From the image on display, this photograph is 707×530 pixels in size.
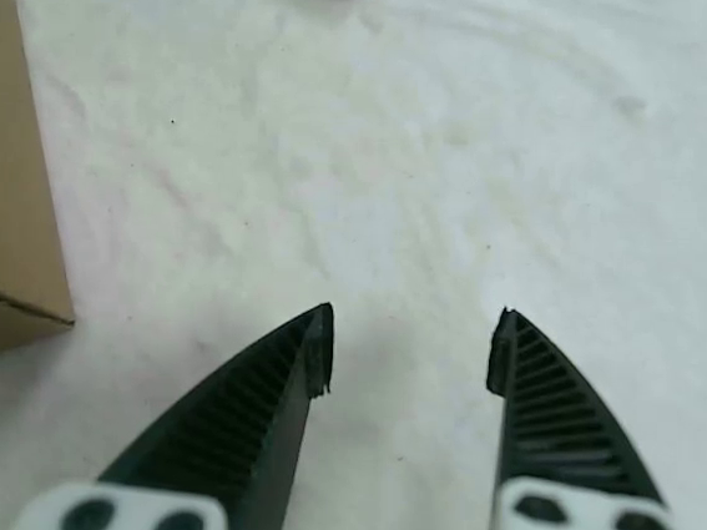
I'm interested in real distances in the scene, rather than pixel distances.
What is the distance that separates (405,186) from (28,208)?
0.427ft

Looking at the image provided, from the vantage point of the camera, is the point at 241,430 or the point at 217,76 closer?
the point at 241,430

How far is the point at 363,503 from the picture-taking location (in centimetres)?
18.1

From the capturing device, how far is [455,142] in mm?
225

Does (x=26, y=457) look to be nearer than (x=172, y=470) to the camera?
No

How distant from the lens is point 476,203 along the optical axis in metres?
0.217

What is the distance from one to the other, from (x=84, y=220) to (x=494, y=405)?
16.4 centimetres

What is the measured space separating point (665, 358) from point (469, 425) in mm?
75

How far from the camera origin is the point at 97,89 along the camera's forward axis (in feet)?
0.767

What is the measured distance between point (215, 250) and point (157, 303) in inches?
1.09

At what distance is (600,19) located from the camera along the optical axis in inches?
9.58

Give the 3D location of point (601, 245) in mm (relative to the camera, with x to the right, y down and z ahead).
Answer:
(94, -8, 211)

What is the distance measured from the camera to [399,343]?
19.9 centimetres

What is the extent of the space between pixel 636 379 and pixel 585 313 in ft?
0.091

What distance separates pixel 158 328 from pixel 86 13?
0.485ft

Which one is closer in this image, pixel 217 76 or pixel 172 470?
pixel 172 470

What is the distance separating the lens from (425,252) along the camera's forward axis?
0.689 feet

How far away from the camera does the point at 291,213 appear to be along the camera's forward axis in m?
0.215

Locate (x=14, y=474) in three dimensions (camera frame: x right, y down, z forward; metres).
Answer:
(-0.106, 0.065, 0.178)

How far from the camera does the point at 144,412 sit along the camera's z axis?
0.187 meters

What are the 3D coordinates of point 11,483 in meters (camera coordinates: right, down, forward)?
(-0.106, 0.068, 0.177)
